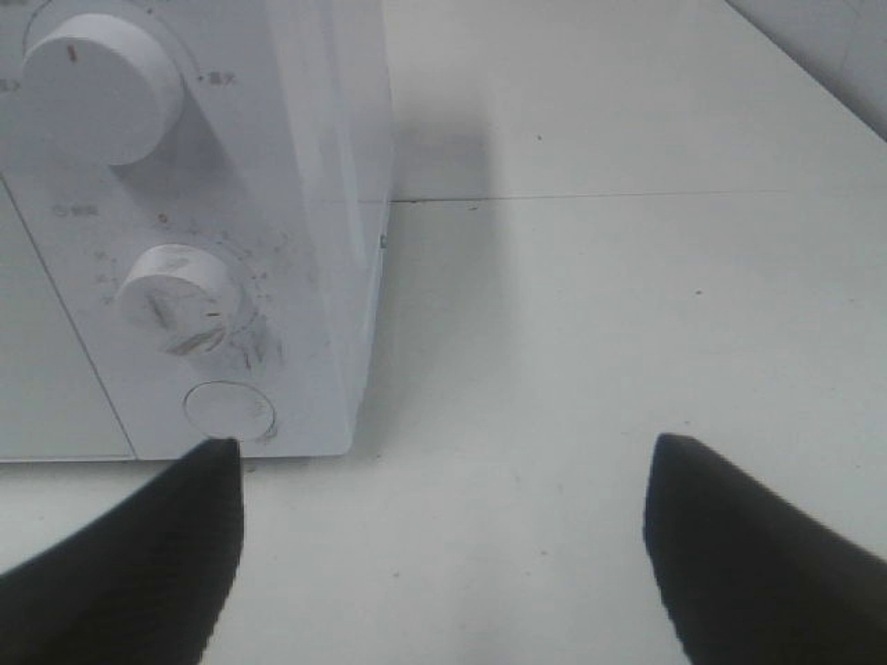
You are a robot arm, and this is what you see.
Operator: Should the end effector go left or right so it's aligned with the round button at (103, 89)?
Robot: Left
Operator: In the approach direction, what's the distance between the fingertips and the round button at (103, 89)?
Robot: ~0.09 meters
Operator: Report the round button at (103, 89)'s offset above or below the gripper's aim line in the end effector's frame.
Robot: Up 0.06 meters
